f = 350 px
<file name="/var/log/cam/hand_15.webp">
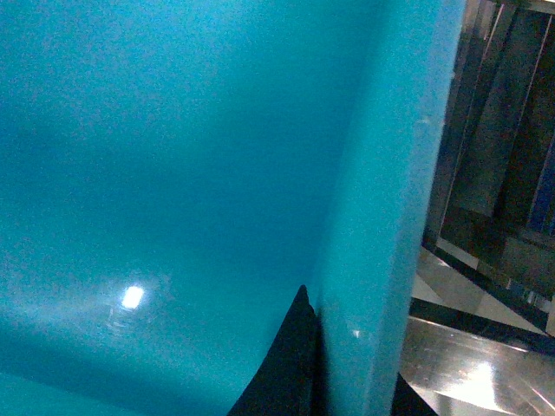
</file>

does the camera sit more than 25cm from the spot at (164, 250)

nope

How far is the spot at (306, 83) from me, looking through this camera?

14.8cm

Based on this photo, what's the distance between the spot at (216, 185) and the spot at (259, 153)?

2.4cm

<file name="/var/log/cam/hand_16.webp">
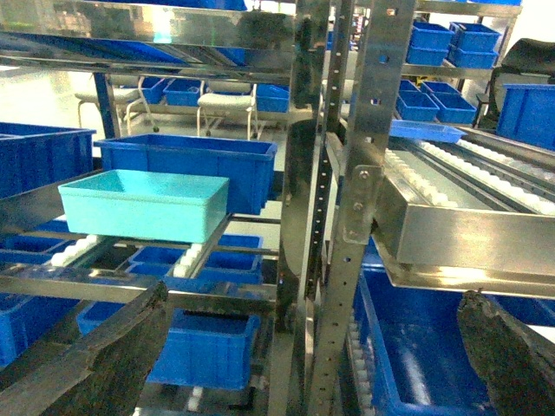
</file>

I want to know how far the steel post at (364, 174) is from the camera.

48.7cm

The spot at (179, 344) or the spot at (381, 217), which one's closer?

the spot at (381, 217)

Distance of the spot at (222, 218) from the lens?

95.1cm

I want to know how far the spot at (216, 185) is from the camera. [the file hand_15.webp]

15.1cm

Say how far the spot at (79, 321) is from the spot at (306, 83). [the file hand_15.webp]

14.5cm

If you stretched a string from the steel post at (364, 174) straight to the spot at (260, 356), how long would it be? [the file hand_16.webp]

72.3cm

